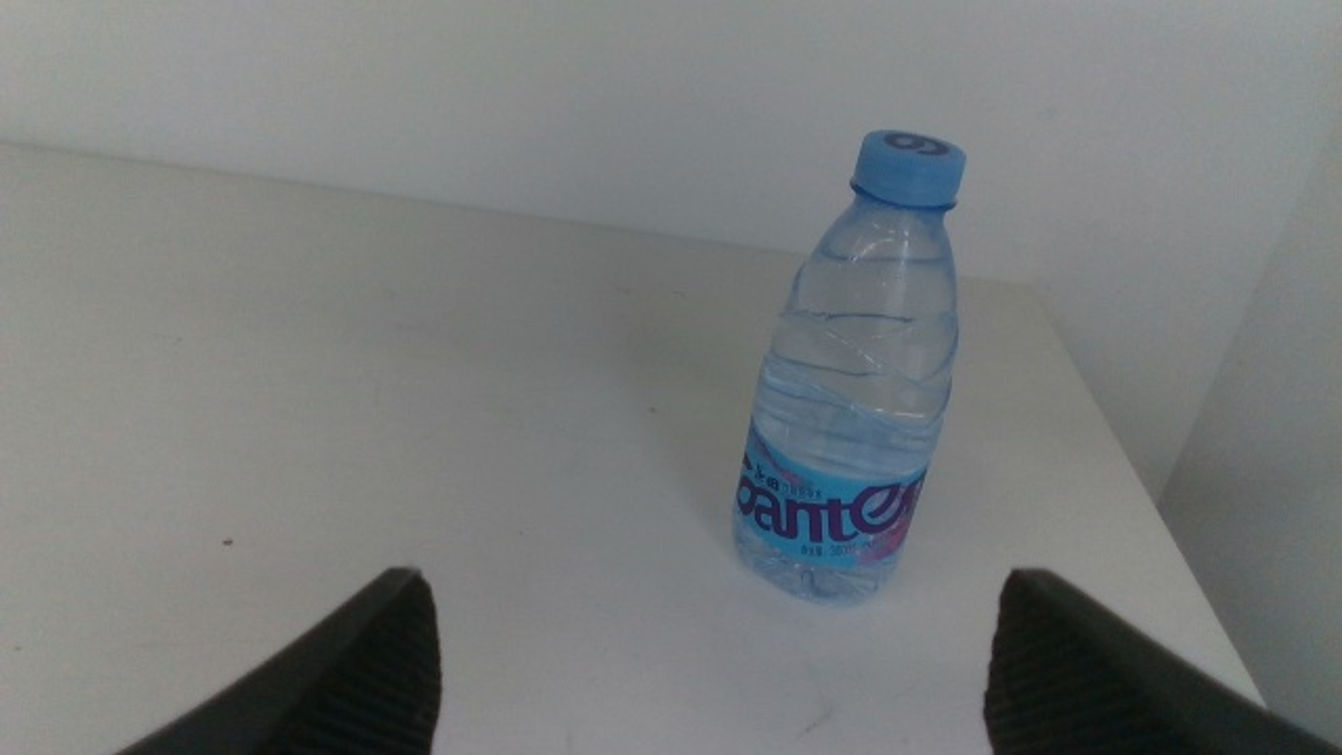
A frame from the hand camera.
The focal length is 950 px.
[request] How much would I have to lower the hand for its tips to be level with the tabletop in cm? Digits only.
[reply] 15.0
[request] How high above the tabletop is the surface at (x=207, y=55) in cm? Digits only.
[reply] 8.0
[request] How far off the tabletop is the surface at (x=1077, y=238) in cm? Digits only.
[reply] 4.3
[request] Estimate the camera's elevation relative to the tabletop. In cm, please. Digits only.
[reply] 23.6
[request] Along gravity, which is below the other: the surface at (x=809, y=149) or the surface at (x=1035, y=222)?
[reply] surface at (x=1035, y=222)
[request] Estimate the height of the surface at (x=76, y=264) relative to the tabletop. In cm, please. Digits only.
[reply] 0.0
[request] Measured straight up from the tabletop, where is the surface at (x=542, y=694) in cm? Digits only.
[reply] 0.0
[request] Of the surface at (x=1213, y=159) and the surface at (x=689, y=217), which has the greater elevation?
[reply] surface at (x=1213, y=159)
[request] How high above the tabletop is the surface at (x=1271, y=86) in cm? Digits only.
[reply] 15.2
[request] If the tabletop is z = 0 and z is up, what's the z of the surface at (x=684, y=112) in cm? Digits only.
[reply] 8.7
